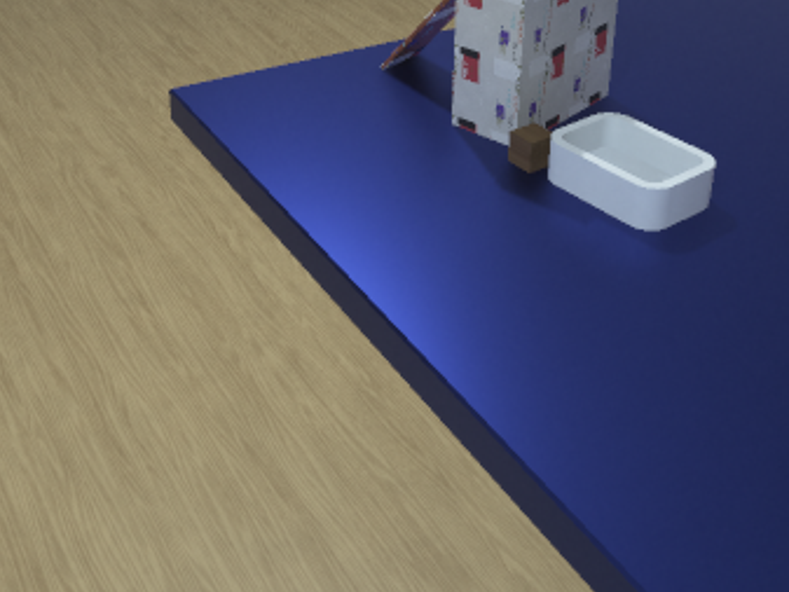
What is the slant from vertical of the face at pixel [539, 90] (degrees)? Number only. 0
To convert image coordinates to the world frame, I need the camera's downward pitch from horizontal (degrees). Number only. 35
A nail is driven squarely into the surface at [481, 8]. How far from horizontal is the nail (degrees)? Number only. 0
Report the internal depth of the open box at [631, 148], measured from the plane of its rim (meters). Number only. 0.02
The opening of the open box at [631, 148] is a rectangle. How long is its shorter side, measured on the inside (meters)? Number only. 0.05
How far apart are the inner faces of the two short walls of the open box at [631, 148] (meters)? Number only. 0.09
